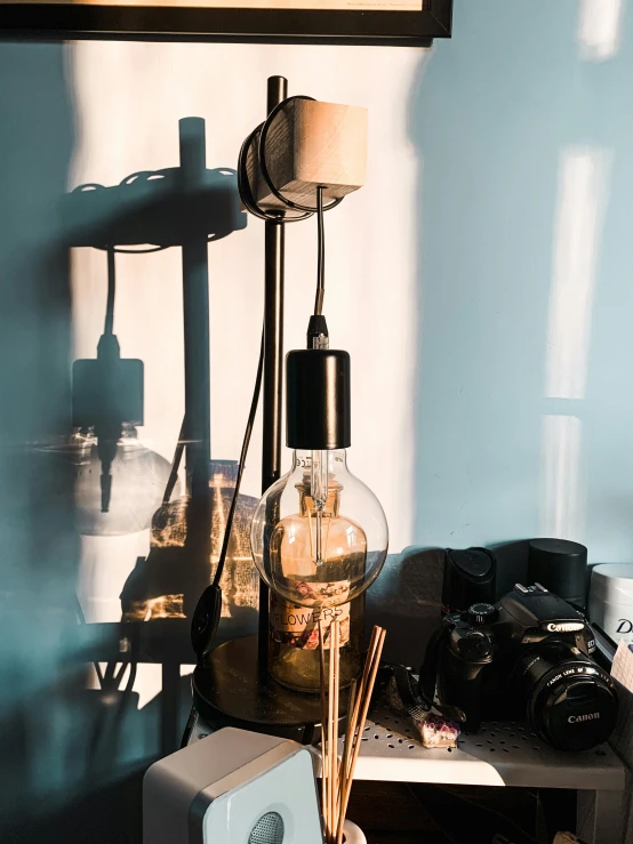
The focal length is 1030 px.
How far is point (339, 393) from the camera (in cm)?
69.0
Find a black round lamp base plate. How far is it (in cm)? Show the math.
Location: (255, 696)
Edges: (195, 669), (342, 731)
Apparent size = sqrt((342 - 195)^2 + (731 - 669)^2) = 160 px
Actual size ≈ 11.7 cm
Depth = focal length * actual size / apparent size = 1030 * 11.7 / 160 = 75.3 cm
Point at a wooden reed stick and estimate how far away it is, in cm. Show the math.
Location: (360, 699)
Edges: (345, 778), (376, 627)
Apparent size = sqrt((376 - 345)^2 + (778 - 627)^2) = 154 px
Actual size ≈ 10.2 cm
Depth = focal length * actual size / apparent size = 1030 * 10.2 / 154 = 68.2 cm
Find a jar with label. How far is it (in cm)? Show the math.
Location: (314, 591)
Edges: (307, 691), (333, 479)
Apparent size = sqrt((333 - 307)^2 + (691 - 479)^2) = 214 px
Actual size ≈ 15.3 cm
Depth = focal length * actual size / apparent size = 1030 * 15.3 / 214 = 73.6 cm
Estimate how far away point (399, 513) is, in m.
0.904
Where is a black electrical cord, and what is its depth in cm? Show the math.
Location: (240, 466)
Edges: (217, 585), (263, 331)
Apparent size = sqrt((263 - 217)^2 + (585 - 331)^2) = 258 px
Actual size ≈ 20.9 cm
Depth = focal length * actual size / apparent size = 1030 * 20.9 / 258 = 83.4 cm
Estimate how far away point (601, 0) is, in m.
0.847
